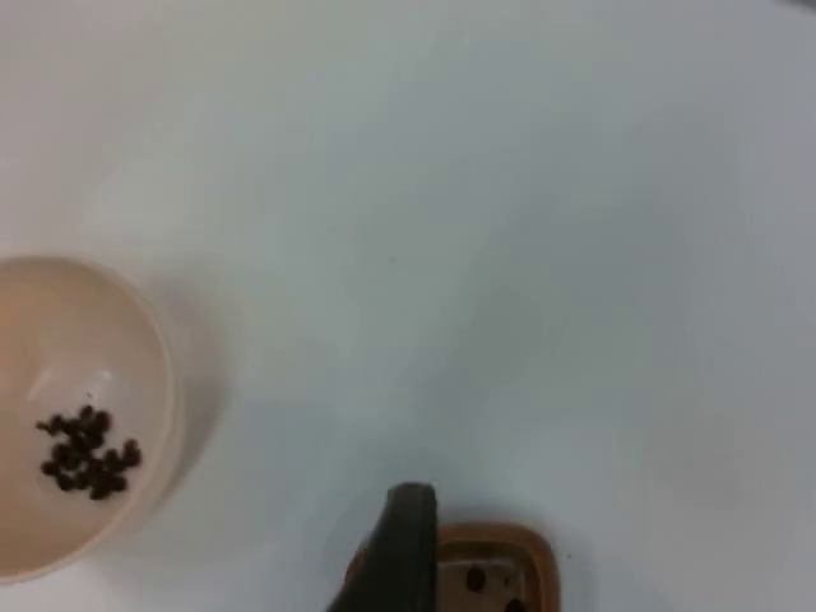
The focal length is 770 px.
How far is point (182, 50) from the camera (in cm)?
47.3
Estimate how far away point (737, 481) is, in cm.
36.5
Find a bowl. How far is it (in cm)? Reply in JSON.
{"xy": [83, 343], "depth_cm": 40.5}
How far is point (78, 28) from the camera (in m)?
0.486
